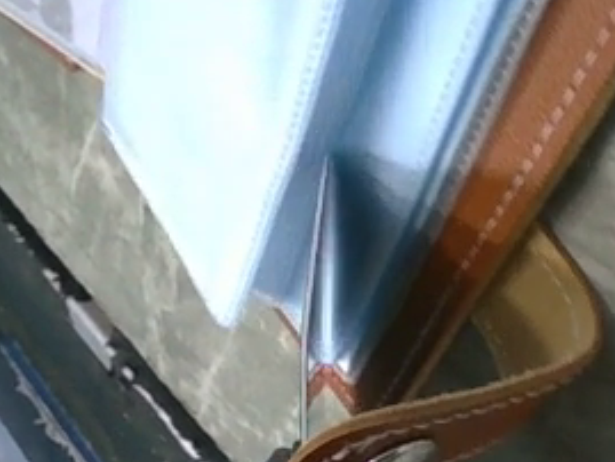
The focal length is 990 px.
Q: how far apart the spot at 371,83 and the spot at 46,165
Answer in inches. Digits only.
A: 6.9
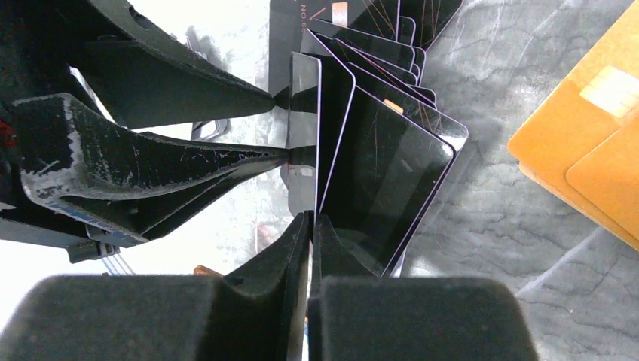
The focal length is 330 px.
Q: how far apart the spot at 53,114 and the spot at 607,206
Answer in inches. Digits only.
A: 5.2
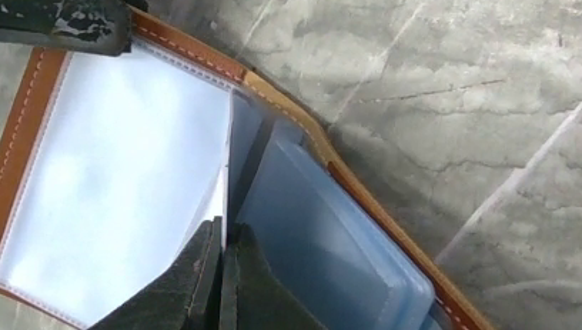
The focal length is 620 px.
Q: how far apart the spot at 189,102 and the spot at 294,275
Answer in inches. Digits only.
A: 2.2
